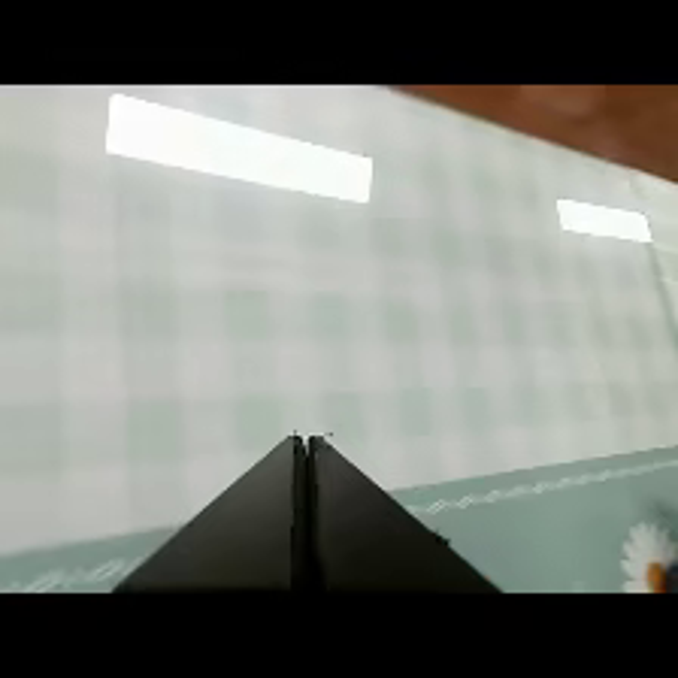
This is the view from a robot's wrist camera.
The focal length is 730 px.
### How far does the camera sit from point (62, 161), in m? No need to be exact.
approximately 0.47 meters

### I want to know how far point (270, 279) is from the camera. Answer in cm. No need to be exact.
approximately 54 centimeters

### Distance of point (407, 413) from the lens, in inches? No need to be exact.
approximately 23 inches

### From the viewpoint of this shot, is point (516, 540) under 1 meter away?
yep

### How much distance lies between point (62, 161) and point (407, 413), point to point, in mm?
approximately 318 millimeters

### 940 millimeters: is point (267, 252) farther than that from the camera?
nope

